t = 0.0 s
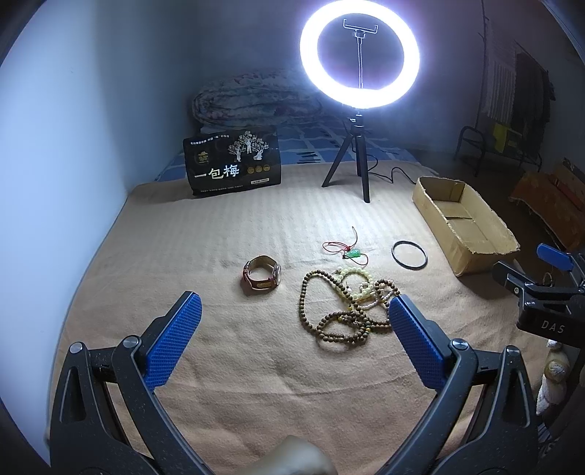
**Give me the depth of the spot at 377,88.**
39.6cm

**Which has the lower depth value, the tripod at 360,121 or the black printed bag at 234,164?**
The tripod

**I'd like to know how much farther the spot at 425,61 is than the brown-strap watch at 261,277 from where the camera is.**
86.1cm

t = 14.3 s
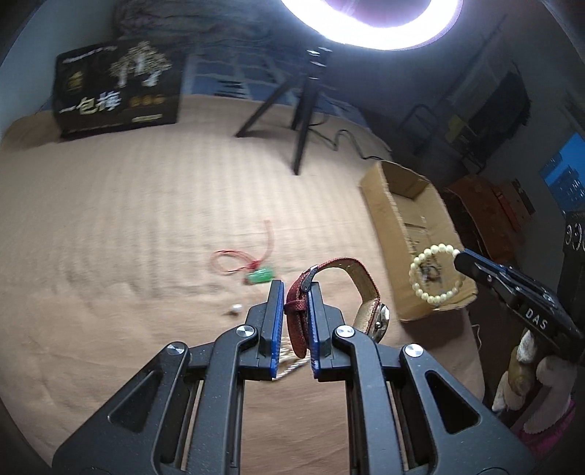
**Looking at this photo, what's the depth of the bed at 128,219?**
20.7cm

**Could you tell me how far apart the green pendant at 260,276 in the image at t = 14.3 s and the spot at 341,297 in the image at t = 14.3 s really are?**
10.0cm

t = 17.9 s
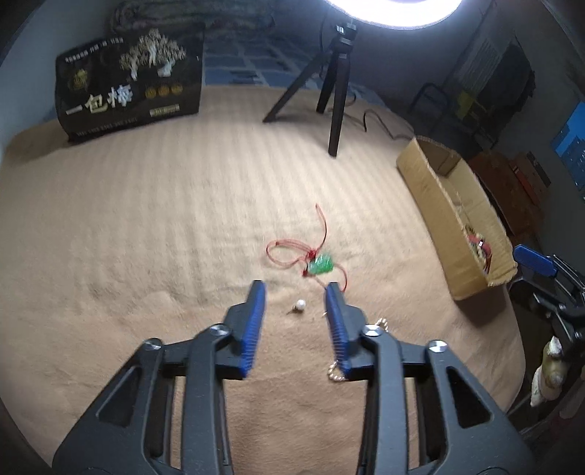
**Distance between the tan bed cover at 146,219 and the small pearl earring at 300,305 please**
17.1cm

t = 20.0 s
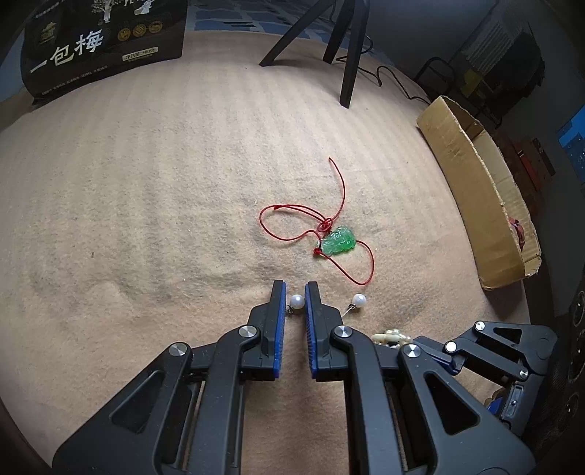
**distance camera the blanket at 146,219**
11.6cm

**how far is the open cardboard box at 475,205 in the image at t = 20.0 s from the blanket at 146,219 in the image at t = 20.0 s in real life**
30.7cm

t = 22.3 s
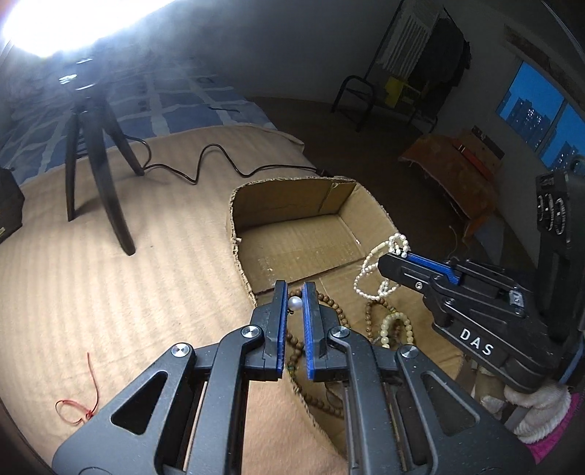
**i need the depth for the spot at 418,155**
126.3cm

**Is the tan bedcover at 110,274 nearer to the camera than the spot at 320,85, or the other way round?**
The tan bedcover at 110,274

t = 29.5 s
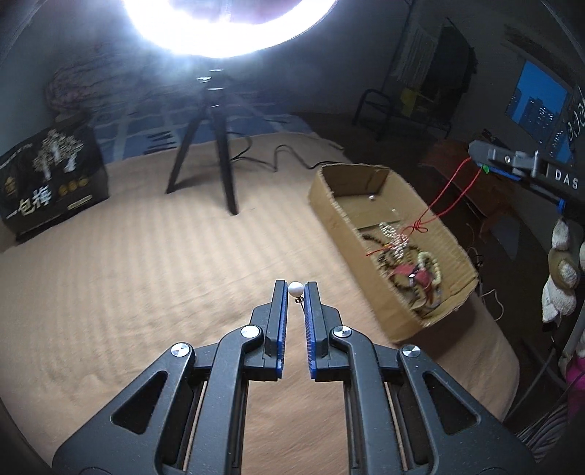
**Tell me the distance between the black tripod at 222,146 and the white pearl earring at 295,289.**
23.3cm

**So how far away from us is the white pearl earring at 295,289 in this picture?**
12.1cm

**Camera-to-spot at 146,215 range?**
28.0cm

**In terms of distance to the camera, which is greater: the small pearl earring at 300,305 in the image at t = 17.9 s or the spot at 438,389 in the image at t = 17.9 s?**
The small pearl earring at 300,305 in the image at t = 17.9 s

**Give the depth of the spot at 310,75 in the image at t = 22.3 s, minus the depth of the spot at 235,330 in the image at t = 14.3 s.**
137.2cm

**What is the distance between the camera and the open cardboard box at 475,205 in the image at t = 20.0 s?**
19.3cm

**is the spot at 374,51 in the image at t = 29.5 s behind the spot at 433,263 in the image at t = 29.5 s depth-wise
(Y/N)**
Y

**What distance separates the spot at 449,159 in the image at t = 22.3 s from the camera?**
112.0cm

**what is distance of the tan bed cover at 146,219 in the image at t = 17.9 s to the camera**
19.1cm

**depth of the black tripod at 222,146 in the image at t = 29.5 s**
27.7cm

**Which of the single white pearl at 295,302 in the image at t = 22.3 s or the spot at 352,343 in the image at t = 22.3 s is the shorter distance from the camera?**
The spot at 352,343 in the image at t = 22.3 s

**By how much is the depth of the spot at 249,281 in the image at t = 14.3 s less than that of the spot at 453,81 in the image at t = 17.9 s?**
94.3cm

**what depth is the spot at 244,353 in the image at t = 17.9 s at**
7.0cm

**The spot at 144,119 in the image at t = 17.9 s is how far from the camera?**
25.2cm

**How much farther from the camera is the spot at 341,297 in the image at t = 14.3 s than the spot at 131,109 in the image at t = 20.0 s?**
11.5cm

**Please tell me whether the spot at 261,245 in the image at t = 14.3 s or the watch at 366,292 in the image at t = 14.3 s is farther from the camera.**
The spot at 261,245 in the image at t = 14.3 s

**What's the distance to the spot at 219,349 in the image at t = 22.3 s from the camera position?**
6.7cm

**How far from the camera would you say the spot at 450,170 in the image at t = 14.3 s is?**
183.0cm

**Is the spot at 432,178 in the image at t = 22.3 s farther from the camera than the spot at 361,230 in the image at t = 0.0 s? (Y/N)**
Y

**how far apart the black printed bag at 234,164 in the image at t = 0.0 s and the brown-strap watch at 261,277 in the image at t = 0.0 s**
30.9cm

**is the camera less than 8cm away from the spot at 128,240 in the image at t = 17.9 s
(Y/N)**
N

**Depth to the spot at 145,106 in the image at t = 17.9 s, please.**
23.7cm

